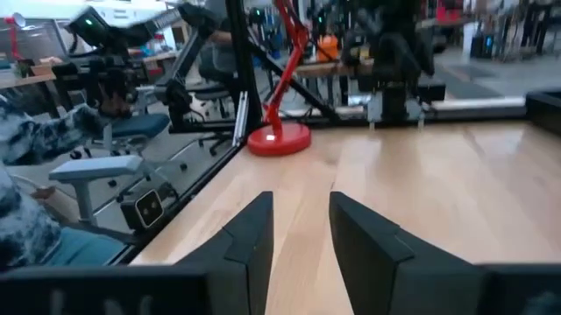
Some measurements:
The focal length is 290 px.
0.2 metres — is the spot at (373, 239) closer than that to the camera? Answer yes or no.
Yes
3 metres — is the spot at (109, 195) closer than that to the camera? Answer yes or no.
Yes
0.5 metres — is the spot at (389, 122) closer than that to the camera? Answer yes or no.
No
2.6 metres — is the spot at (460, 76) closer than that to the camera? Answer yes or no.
No
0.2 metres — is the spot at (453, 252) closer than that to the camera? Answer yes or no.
No
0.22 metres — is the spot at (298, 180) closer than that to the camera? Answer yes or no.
No
